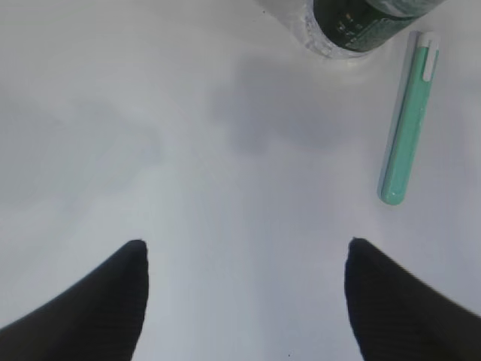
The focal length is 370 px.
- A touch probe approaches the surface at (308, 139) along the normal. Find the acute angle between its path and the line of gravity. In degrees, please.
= 0
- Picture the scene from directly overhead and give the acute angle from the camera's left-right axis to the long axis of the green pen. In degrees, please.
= 77
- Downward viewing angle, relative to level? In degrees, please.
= 83
